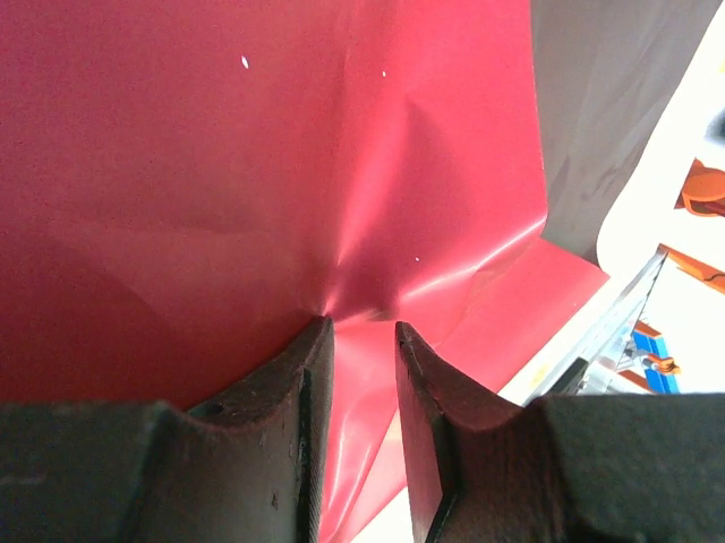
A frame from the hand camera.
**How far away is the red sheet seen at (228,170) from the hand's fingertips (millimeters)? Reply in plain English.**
That's about 71mm.

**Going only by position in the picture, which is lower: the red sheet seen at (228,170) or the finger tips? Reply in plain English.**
The finger tips are lower in the picture.

